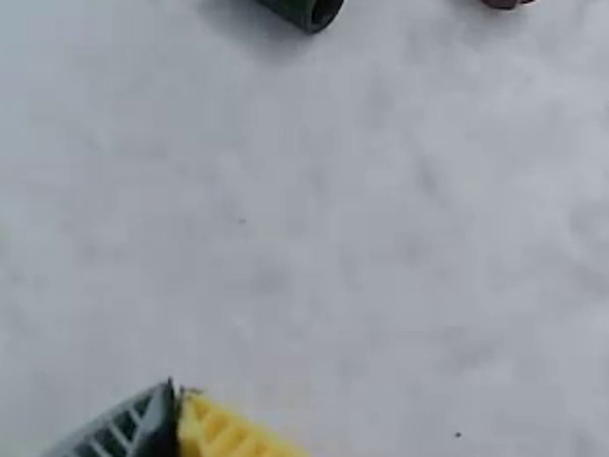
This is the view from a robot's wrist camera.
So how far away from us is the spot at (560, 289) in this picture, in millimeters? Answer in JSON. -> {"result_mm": 173}
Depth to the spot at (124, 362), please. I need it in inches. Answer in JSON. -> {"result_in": 6.8}
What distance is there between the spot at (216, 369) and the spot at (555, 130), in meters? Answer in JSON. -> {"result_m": 0.093}
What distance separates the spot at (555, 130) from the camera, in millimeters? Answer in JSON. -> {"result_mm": 188}
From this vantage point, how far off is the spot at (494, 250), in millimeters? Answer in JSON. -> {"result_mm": 177}
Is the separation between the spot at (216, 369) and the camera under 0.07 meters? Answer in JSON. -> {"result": false}
